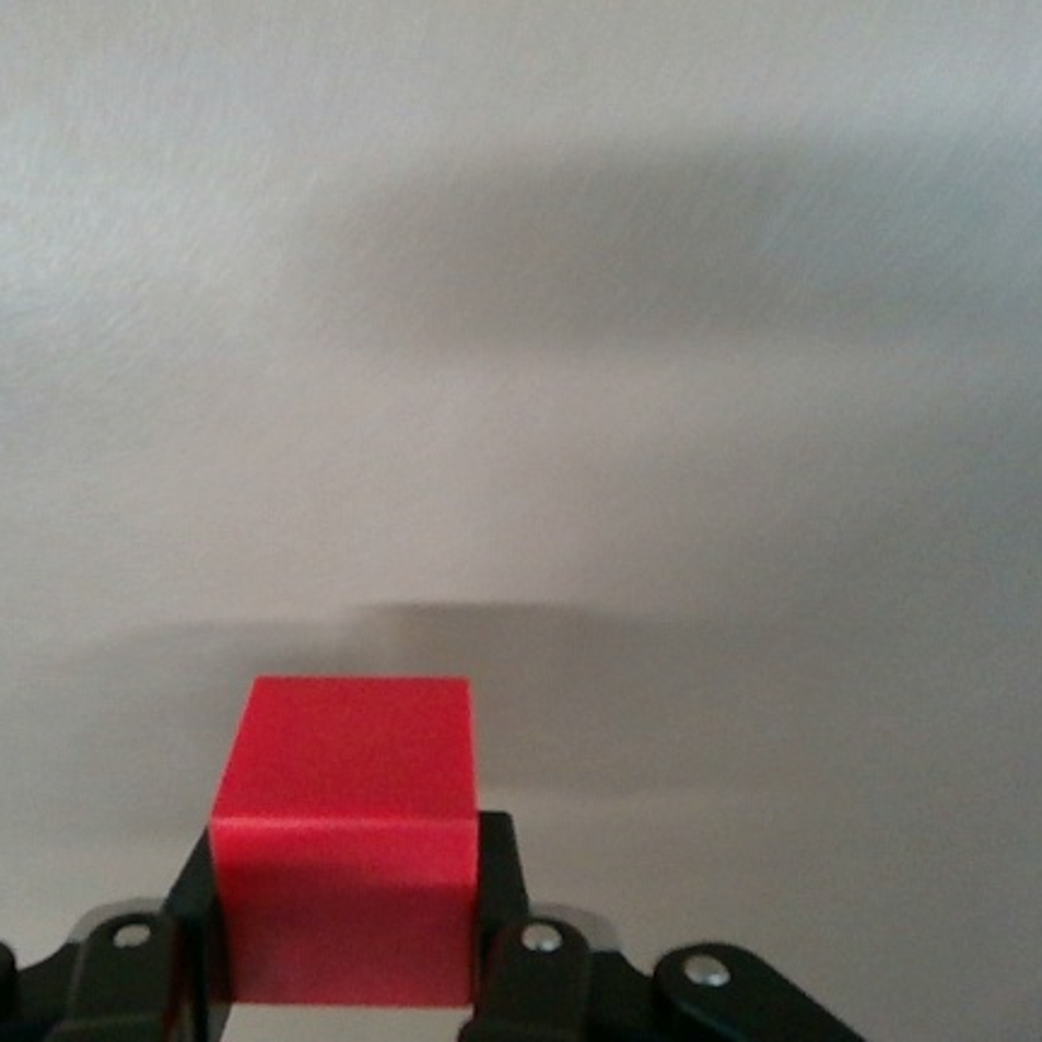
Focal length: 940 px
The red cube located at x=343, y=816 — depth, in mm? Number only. 123
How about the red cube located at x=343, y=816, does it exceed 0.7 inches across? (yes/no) yes
